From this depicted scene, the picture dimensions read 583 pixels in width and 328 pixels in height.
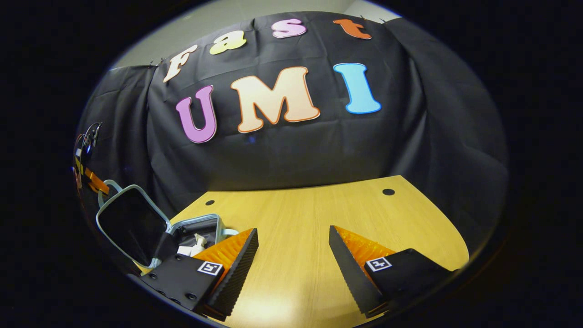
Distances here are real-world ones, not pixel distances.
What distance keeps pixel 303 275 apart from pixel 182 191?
99.0 centimetres

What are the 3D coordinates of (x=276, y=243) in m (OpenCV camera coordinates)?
(-0.050, 0.266, 0.402)

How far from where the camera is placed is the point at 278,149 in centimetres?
66.5

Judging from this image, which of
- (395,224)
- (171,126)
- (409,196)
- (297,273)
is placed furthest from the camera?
(171,126)

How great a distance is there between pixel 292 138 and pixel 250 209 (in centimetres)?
40.7

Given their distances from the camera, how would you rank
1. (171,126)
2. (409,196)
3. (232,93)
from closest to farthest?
(409,196) < (232,93) < (171,126)

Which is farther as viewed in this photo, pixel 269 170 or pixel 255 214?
pixel 269 170

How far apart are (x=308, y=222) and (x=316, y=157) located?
330 mm

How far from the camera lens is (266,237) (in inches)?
16.98

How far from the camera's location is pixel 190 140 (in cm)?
67.2

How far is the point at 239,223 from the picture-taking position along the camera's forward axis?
51.3 cm

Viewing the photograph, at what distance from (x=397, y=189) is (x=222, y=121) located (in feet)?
3.014

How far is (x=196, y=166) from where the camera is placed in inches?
29.28

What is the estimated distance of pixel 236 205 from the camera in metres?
0.654

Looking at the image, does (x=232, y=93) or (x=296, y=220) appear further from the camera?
(x=232, y=93)

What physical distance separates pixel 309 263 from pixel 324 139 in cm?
54.7

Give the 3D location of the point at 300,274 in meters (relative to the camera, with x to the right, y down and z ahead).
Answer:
(0.021, 0.302, 0.277)

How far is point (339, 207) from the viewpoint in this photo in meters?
0.535

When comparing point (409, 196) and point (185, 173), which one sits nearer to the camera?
point (409, 196)

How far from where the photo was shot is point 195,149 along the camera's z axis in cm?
69.7

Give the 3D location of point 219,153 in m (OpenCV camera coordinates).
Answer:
(-0.387, -0.088, 0.699)

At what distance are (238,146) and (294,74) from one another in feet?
1.586

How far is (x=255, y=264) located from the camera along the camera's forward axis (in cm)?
31.9
